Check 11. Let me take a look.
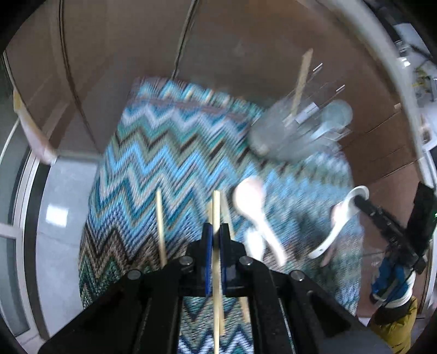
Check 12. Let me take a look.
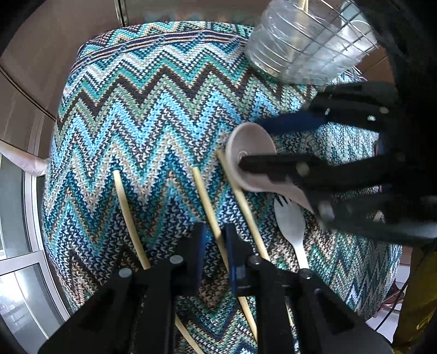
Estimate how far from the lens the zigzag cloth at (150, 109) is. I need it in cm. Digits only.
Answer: 12.3
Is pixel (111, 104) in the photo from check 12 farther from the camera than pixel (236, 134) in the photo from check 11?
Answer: no
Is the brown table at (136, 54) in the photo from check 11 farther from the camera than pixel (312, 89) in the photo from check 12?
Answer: yes
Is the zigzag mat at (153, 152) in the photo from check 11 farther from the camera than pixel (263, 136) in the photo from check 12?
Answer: yes
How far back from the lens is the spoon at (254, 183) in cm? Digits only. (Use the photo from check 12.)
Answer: 11.9
